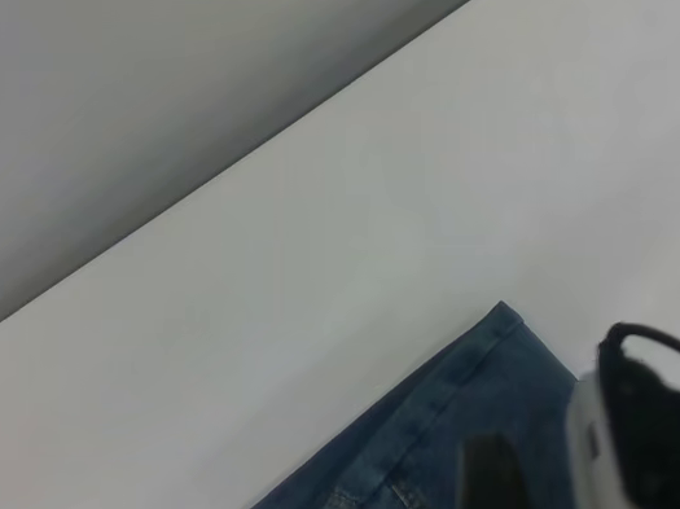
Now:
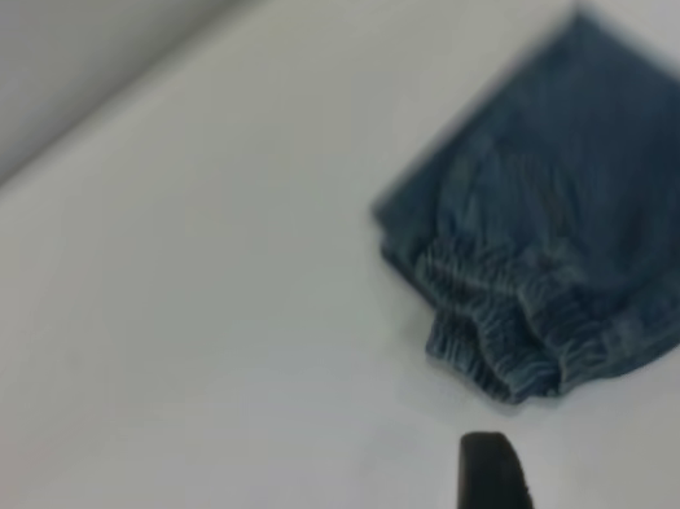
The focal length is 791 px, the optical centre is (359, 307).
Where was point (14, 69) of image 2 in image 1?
out of view
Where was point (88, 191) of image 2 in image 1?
out of view
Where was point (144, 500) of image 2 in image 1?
out of view
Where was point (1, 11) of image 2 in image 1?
out of view
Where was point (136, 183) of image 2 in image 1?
out of view
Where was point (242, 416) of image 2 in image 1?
out of view
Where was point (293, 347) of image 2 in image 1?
out of view
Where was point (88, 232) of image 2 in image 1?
out of view
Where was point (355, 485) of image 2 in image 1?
out of view
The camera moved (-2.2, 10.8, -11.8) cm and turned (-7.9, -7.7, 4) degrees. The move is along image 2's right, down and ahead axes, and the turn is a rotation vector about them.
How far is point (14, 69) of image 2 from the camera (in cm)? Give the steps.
In image 1: out of view, so can't triangulate
Estimated depth ≈ 55.7 cm
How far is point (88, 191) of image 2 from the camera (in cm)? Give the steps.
In image 1: out of view, so can't triangulate
Estimated depth ≈ 58.7 cm
